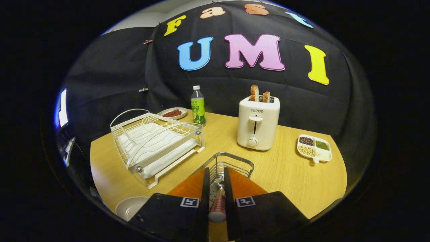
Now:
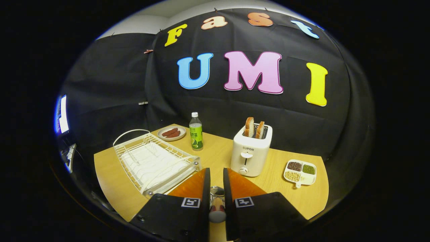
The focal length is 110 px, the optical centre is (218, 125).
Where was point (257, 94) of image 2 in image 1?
[259, 72]
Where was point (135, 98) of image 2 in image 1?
[136, 85]
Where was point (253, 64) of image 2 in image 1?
[253, 44]
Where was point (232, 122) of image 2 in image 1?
[235, 99]
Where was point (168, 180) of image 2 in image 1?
[163, 150]
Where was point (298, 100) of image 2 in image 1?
[301, 77]
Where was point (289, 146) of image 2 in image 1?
[296, 123]
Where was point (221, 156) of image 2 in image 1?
[225, 131]
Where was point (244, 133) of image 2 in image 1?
[250, 99]
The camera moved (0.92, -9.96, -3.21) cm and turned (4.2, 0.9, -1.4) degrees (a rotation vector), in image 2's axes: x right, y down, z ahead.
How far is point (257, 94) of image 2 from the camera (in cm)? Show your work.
In image 1: (259, 72)
Lens distortion: too large to triangulate
Depth by eye ≈ 56.3 cm
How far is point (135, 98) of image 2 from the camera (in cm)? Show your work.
In image 1: (136, 85)
Lens distortion: too large to triangulate
Depth by eye ≈ 83.8 cm
